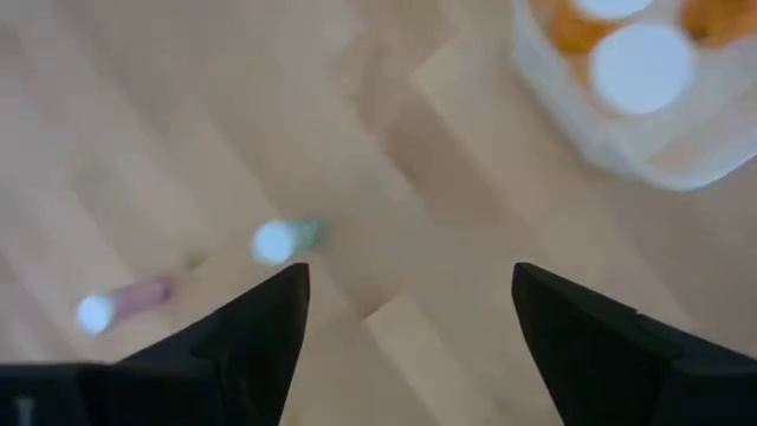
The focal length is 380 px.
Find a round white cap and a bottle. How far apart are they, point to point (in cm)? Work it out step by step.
Round white cap: at (96, 309), depth ≈ 26.4 cm
Bottle: at (584, 19), depth ≈ 19.6 cm
Offset in the image plane ≈ 34.6 cm
Depth offset = 26.4 - 19.6 = 6.8 cm
Distance = sqrt(offset in the image plane^2 + depth offset^2) = sqrt(34.6^2 + 6.8^2) = 35.3 cm
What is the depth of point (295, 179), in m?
0.295
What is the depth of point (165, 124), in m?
0.310
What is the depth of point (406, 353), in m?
0.294
